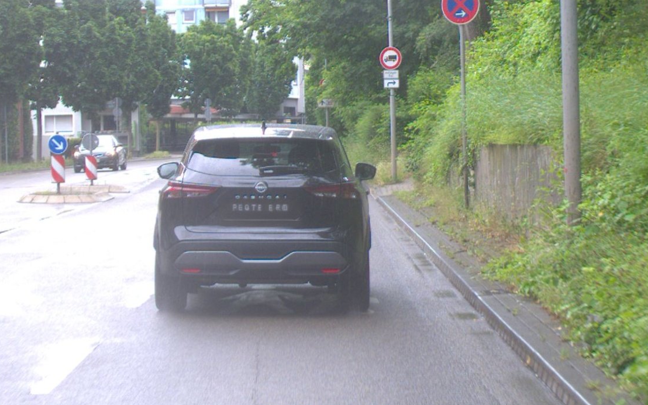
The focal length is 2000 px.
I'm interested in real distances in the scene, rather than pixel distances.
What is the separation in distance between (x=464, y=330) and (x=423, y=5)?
4633 centimetres

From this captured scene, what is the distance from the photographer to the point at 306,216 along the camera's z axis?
625 inches

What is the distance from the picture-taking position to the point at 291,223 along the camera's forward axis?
1575cm

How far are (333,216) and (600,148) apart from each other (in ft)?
8.19

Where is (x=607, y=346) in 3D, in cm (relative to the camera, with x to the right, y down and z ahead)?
(175, 88, 1245)

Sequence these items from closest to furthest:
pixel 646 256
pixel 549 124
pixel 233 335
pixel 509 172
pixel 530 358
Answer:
pixel 646 256
pixel 530 358
pixel 233 335
pixel 549 124
pixel 509 172

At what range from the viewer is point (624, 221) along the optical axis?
13648mm

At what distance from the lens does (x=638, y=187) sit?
14402 mm

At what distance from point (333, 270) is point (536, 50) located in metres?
15.5

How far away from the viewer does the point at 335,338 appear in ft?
49.2

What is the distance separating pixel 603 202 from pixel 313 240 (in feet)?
8.33

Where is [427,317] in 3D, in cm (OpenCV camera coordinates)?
(85, 94, 1656)

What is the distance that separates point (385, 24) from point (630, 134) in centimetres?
4770

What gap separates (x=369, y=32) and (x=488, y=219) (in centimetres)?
3605

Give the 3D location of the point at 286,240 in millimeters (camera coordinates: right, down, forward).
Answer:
(-297, 297, 15855)

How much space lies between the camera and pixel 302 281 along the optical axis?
15.9m

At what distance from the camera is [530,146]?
80.4 feet

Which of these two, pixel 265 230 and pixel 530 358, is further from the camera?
pixel 265 230

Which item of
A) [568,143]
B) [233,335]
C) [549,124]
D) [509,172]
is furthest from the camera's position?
[509,172]

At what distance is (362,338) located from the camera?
1503cm

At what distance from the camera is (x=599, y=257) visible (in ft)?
45.5

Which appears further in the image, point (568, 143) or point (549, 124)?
point (549, 124)

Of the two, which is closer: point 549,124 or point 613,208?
point 613,208
